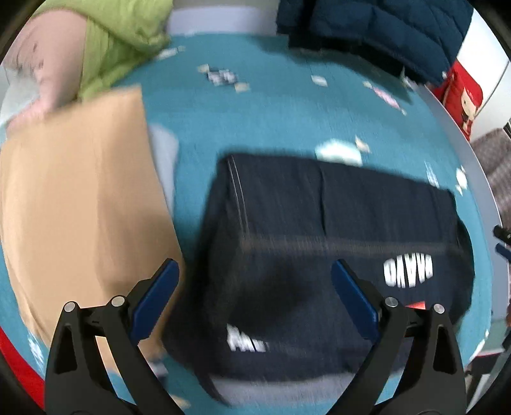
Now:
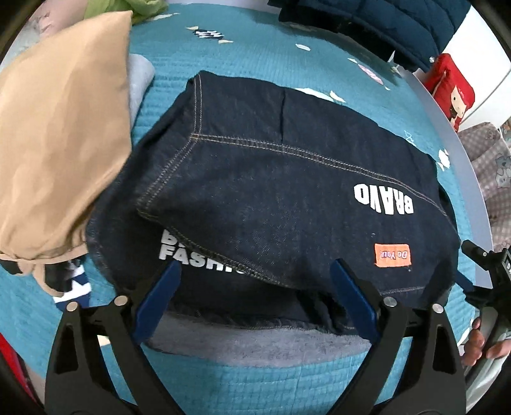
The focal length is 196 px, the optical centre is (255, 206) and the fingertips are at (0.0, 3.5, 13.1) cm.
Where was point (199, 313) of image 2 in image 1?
[264, 380]
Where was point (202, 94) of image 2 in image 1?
[242, 188]
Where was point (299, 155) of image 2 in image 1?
[339, 250]
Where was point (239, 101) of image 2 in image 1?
[279, 191]
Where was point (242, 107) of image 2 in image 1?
[283, 199]
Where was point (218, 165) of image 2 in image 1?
[271, 272]
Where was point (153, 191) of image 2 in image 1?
[220, 305]
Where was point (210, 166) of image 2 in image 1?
[265, 275]
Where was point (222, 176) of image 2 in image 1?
[275, 283]
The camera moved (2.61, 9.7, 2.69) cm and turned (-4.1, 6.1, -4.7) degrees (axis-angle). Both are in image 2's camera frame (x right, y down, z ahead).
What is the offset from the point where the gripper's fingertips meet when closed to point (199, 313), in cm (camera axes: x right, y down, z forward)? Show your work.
Match in image 1: (264, 380)
Lens distortion: too large to triangulate
Depth by eye ≈ 14.6 cm
Right of the camera ≈ -4.9 cm
Down from the camera ≈ 9.3 cm
From the fingertips = (right, down, depth) - fingertips = (-4.9, 9.3, 14.6) - (0.0, 3.5, 13.1) = (-4.9, 5.8, 1.5) cm
Between the fingers? no
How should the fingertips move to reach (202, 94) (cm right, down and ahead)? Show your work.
Match in image 1: (242, 188)
Lens distortion: too large to triangulate
Depth by eye ≈ 19.9 cm
Right of the camera ≈ -6.3 cm
Down from the camera ≈ -13.1 cm
From the fingertips = (right, down, depth) - fingertips = (-6.3, -13.1, 19.9) - (0.0, 3.5, 13.1) = (-6.3, -16.6, 6.8) cm
Between the fingers? no
